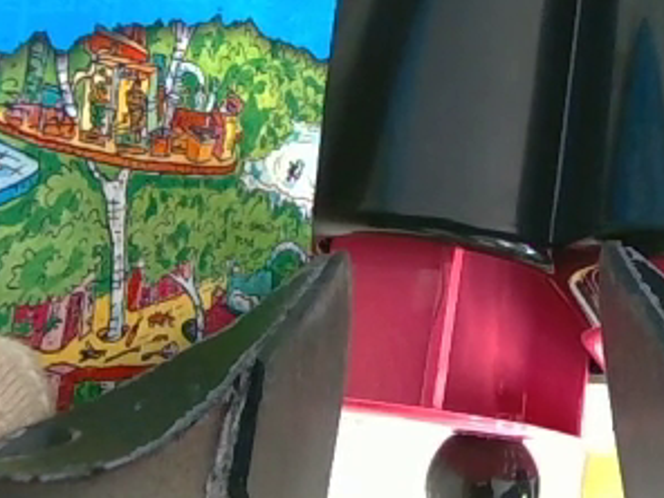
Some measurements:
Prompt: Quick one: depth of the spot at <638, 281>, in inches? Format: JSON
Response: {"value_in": 4.8}

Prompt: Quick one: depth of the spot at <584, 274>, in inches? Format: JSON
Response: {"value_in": 8.1}

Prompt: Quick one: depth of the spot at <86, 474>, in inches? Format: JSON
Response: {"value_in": 2.3}

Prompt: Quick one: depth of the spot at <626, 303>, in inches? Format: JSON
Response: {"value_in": 4.9}

